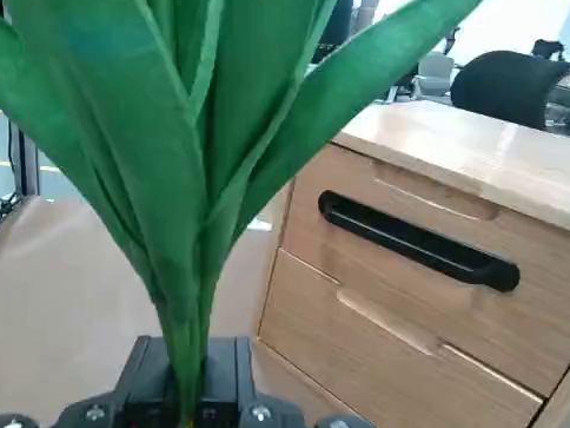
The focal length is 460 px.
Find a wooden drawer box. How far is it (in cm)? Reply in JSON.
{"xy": [448, 408], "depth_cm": 46.0}
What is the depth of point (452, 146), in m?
0.482
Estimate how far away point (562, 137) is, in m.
0.616
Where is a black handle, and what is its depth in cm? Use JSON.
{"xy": [469, 265], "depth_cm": 39.4}
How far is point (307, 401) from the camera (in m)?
0.568
